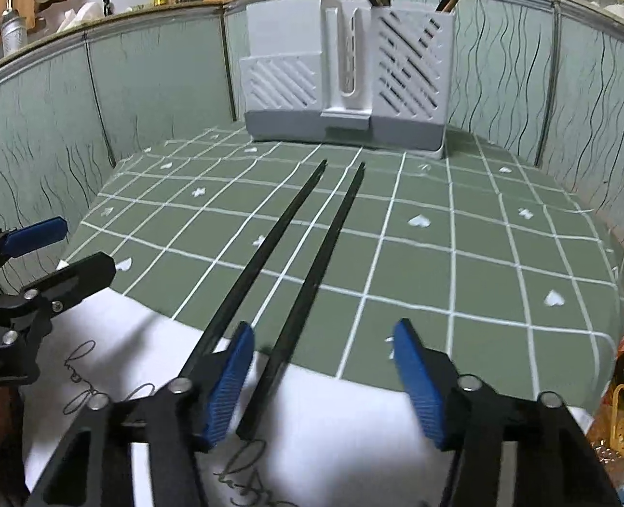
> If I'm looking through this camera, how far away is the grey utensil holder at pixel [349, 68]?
268 mm
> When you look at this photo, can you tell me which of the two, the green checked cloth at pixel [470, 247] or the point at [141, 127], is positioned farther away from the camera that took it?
the point at [141, 127]
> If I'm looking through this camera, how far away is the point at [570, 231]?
181 mm
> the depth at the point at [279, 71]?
289 mm
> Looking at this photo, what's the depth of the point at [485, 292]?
149 mm
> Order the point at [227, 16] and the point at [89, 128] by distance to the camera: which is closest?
the point at [89, 128]
